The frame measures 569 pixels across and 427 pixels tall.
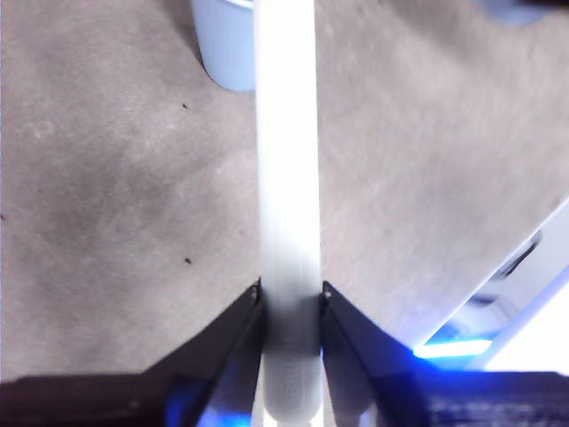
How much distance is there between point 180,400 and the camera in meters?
0.061

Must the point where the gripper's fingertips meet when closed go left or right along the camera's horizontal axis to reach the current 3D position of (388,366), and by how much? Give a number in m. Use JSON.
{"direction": "right", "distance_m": 0.019}

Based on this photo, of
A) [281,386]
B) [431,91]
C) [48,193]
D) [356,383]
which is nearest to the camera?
[356,383]

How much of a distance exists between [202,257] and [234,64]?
0.138 metres

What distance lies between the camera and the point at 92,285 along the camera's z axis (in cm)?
26.5

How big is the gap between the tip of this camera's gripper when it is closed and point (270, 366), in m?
0.025

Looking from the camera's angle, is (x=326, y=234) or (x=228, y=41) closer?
(x=228, y=41)

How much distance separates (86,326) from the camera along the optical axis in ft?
0.848

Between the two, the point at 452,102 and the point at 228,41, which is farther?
the point at 452,102

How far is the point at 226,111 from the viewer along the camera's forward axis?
0.319 meters

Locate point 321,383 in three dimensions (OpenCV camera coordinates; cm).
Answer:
(0.9, 4.9, 11.8)

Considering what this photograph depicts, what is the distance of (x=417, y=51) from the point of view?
375 millimetres

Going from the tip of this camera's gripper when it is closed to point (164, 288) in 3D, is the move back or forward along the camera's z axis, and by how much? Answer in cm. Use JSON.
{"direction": "forward", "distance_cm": 14.1}

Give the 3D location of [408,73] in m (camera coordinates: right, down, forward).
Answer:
(0.106, -0.127, 0.366)

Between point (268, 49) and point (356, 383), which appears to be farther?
point (268, 49)

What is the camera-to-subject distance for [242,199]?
0.989 feet

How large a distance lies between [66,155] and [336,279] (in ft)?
0.696

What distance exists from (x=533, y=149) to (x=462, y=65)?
0.333ft

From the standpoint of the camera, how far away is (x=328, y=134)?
0.332 meters

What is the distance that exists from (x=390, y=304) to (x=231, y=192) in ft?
0.480

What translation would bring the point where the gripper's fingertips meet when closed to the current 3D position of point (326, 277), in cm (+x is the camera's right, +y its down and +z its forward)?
(2.7, 2.1, 16.7)

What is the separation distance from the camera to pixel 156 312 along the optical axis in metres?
0.269

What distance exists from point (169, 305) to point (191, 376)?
0.212 metres

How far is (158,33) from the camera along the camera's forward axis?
1.069ft

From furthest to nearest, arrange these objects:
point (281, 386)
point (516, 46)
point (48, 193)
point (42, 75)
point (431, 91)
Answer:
point (516, 46) > point (431, 91) > point (42, 75) > point (48, 193) > point (281, 386)

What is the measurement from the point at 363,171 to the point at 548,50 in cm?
25.7

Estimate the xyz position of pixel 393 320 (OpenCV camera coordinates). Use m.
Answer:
(0.076, 0.079, 0.301)
